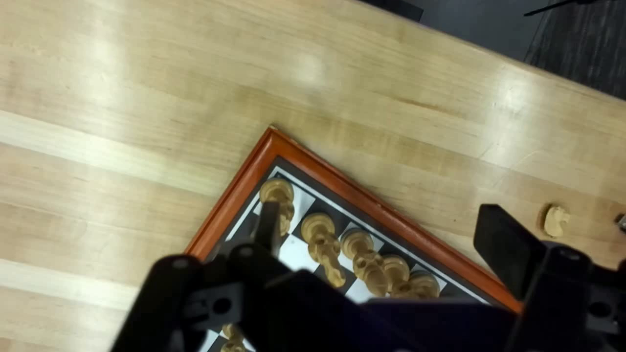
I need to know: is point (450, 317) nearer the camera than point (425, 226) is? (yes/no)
yes
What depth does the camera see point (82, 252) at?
Point (82, 252) is at a depth of 326 millimetres.
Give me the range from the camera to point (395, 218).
From the viewpoint of this photo, point (395, 218) is 336 millimetres away.
